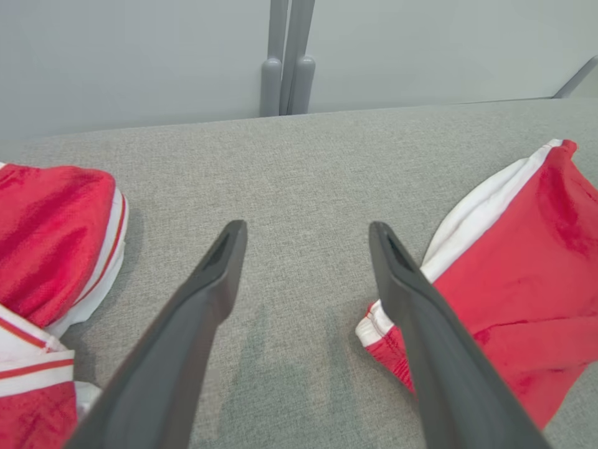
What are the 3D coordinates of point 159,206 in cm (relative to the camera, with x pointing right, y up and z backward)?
(-11.5, 1.5, -24.8)

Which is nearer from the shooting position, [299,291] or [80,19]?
[299,291]

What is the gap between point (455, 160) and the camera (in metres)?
0.33

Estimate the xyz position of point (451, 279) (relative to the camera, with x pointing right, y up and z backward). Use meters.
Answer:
(0.112, -0.040, -0.223)

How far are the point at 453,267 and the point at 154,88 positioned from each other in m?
0.57

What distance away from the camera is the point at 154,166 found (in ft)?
0.89

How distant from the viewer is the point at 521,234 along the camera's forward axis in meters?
0.26

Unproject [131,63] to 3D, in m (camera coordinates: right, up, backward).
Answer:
(-0.285, 0.272, -0.495)

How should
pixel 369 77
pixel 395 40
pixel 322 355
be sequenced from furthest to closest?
pixel 369 77, pixel 395 40, pixel 322 355

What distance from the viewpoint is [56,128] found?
1.811 ft

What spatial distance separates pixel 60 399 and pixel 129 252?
103 millimetres

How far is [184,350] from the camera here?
0.07 m

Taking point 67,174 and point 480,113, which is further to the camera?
point 480,113

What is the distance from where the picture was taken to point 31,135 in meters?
0.54

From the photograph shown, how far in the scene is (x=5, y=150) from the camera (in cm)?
26.1

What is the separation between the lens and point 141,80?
0.53 metres

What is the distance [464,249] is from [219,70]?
1.728 ft

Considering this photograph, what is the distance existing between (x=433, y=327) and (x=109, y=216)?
0.19m

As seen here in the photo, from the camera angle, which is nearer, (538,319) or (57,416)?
(57,416)

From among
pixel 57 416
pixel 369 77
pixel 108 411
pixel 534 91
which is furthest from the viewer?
pixel 534 91

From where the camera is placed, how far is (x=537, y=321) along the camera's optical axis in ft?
0.69

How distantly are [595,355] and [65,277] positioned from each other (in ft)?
1.10

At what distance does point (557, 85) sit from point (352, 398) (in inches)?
46.89
